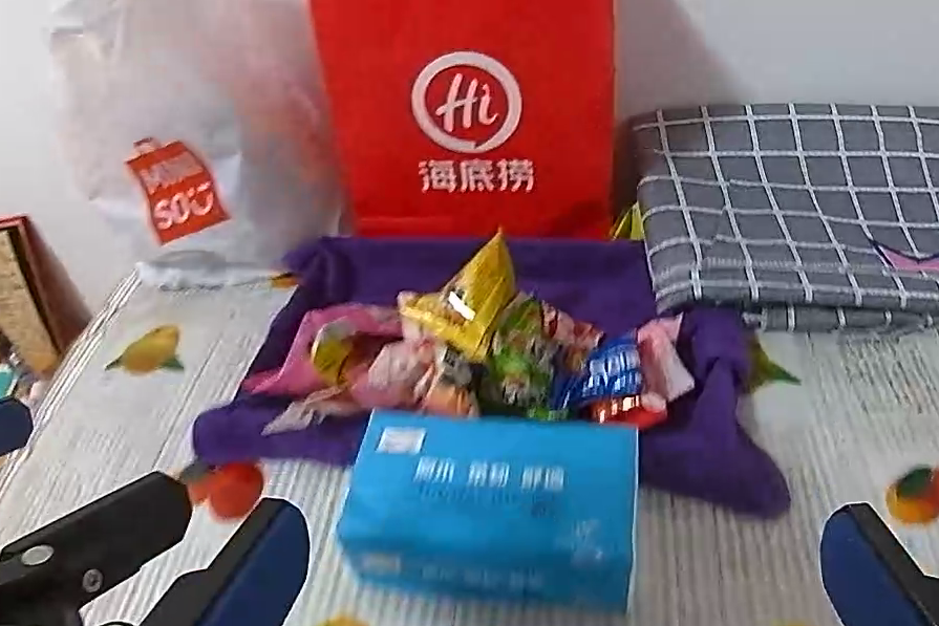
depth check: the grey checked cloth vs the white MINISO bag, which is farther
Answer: The grey checked cloth.
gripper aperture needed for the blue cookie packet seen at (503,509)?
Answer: 9.8 centimeters.
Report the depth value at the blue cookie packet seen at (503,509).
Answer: 31.1 centimeters.
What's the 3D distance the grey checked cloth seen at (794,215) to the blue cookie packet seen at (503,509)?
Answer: 35.2 centimeters.
